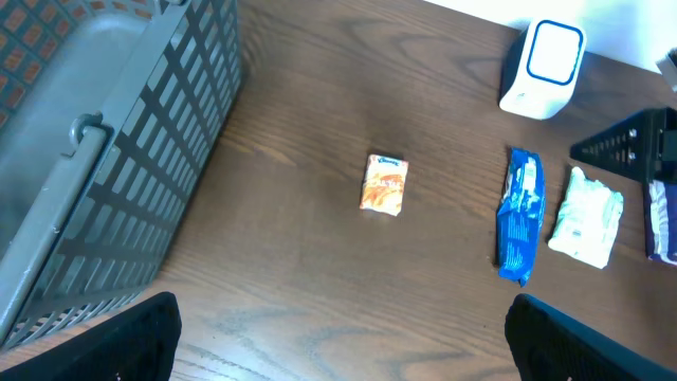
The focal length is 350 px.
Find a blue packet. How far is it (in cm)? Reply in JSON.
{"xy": [523, 202], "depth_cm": 47.5}
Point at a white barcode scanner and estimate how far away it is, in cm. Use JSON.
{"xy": [542, 65], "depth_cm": 48.7}
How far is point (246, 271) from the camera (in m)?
0.44
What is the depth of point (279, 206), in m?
0.46
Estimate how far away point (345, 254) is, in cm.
45.7
